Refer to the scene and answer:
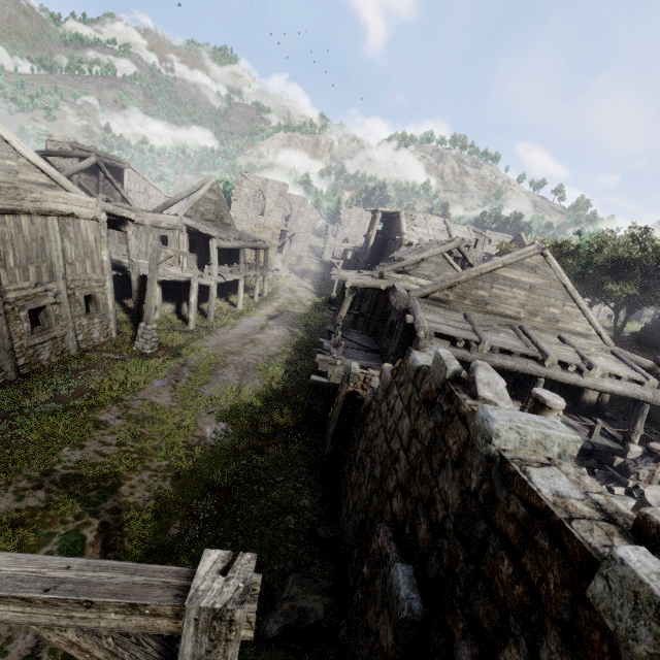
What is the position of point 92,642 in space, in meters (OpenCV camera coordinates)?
(-1.16, 1.53, 1.62)

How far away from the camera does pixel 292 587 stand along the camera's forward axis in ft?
20.5

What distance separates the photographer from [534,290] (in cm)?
1311

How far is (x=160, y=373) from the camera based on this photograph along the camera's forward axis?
12195 mm

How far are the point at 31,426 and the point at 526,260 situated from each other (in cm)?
1683

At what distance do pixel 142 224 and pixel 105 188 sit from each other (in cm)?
2505

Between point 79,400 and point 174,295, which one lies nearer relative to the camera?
point 79,400

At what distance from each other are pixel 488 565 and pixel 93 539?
7.08 meters

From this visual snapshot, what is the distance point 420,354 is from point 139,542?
646cm

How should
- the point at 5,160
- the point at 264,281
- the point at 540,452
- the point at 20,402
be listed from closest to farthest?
the point at 540,452 < the point at 20,402 < the point at 5,160 < the point at 264,281

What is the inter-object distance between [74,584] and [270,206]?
1618 inches

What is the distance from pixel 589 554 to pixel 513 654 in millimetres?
1044

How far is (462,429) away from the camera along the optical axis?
337 cm

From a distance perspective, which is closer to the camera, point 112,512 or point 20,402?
point 112,512

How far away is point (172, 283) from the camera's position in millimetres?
20953

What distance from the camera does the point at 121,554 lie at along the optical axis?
6113 mm

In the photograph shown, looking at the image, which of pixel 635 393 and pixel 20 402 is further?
pixel 635 393

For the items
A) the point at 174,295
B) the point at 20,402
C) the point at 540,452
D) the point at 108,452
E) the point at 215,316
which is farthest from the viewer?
the point at 215,316

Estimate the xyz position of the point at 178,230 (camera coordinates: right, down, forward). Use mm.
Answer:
(-9249, -6093, 20203)

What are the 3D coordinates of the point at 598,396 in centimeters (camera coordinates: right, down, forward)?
(1142, 283, 1402)

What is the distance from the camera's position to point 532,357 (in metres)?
11.6

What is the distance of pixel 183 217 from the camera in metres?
20.2

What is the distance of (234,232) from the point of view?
24.4 metres
